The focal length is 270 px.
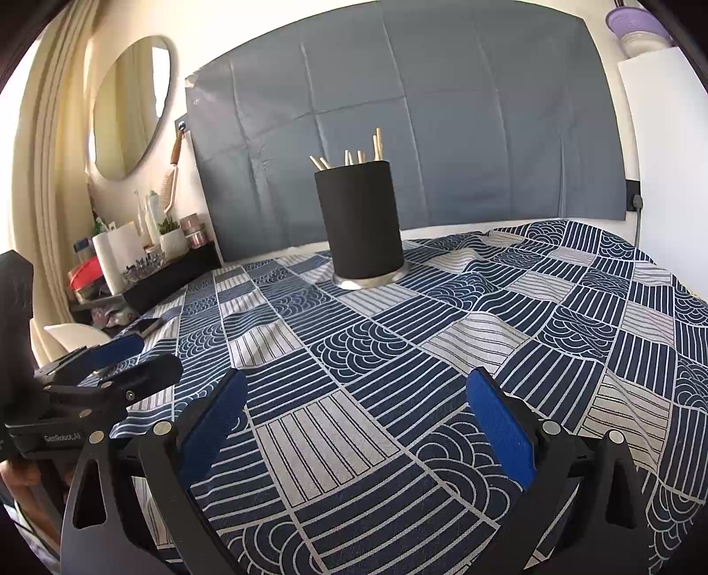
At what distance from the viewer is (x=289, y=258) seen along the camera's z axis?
0.591 metres

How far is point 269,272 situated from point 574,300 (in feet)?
1.690

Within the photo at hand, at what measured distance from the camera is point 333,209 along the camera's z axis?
0.347 meters

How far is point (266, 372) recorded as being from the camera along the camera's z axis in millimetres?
233

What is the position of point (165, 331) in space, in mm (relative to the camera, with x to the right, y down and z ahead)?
(-295, 59, 350)

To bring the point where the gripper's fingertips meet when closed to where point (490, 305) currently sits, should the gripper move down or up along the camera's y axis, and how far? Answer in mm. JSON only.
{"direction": "up", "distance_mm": 24}

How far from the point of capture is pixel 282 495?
0.393ft

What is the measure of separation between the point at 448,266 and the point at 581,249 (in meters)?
0.262

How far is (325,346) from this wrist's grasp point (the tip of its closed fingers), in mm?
133

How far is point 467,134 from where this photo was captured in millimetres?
480

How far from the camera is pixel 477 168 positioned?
510mm

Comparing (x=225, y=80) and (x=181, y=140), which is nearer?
(x=225, y=80)

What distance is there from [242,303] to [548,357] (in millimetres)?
396

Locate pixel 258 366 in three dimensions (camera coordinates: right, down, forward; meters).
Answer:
(-0.091, 0.069, 0.244)

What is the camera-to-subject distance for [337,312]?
31.7 centimetres

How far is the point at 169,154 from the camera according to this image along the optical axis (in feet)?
2.053

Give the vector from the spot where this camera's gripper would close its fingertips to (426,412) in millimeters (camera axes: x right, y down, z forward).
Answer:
(47, 41, 32)

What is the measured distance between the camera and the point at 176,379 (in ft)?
0.420

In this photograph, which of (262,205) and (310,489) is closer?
(310,489)

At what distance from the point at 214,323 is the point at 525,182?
2.233 ft

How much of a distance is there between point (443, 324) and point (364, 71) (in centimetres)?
57.2

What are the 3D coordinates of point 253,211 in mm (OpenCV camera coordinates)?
(-263, -218, 662)

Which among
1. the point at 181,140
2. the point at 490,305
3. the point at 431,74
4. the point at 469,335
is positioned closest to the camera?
the point at 469,335

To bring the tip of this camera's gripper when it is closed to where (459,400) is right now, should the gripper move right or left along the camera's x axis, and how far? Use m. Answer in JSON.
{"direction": "right", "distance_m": 0.070}

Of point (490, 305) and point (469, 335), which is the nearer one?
point (469, 335)

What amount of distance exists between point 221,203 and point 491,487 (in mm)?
803

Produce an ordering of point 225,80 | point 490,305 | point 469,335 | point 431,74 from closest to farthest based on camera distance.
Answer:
point 469,335 < point 490,305 < point 431,74 < point 225,80
